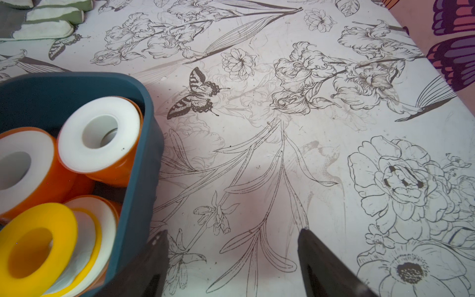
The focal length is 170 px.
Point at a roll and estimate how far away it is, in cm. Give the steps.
Pixel: (99, 133)
Opposite edges: (88, 177), (109, 96)
Size in the image = √((109 - 88)² + (177 - 96)²) = 84 px
True size ≈ 7.0 cm
Distance from the camera = focal length × true size / size in the image = 170 × 7.0 / 84 = 14.2 cm
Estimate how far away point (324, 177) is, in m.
0.187
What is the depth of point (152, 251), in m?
0.079
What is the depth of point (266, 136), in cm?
20.8
